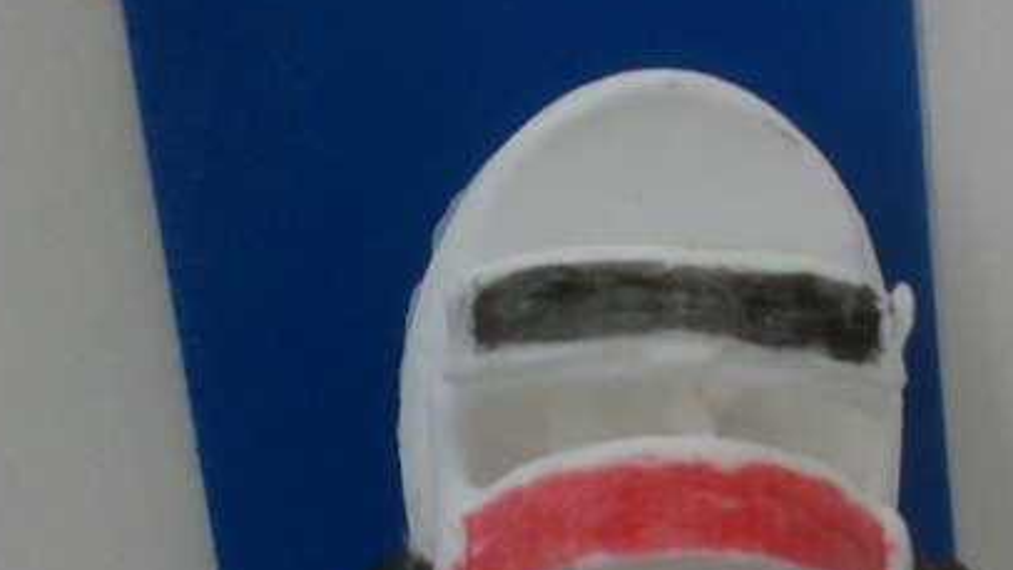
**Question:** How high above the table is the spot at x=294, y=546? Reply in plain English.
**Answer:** Its height is 0.0 cm.

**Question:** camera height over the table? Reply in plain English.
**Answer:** It's 15.0 cm up.

